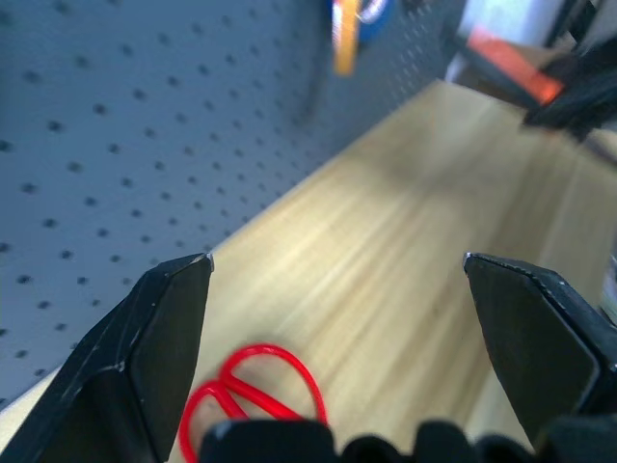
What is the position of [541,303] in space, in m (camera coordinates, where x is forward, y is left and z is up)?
(0.074, -0.046, -0.014)

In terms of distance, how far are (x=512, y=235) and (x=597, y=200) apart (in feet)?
0.460

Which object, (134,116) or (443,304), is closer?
(134,116)

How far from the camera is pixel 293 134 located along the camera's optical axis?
34.5cm

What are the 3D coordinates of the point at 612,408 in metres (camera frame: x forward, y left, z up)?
(0.061, -0.049, -0.028)

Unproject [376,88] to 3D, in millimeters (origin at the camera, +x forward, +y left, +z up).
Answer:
(439, -79, 169)

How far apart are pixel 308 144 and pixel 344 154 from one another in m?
0.101

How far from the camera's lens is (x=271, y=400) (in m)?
0.242

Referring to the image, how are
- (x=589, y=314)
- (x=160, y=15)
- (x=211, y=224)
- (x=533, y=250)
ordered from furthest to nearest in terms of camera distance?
(x=533, y=250)
(x=211, y=224)
(x=160, y=15)
(x=589, y=314)

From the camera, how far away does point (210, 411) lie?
0.799 feet

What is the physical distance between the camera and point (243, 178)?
315mm

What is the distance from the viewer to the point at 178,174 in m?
0.258

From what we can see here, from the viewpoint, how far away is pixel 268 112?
30.2 cm

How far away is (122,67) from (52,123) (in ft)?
0.148

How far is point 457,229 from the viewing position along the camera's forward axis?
1.274 feet

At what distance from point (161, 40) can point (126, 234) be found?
0.120m

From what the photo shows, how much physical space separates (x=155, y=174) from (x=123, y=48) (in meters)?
0.077

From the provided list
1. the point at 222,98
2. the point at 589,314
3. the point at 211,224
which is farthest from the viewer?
the point at 211,224

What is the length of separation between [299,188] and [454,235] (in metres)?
0.168

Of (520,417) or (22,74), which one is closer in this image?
(520,417)

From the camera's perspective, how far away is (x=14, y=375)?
0.763 ft

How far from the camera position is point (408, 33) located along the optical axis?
435mm
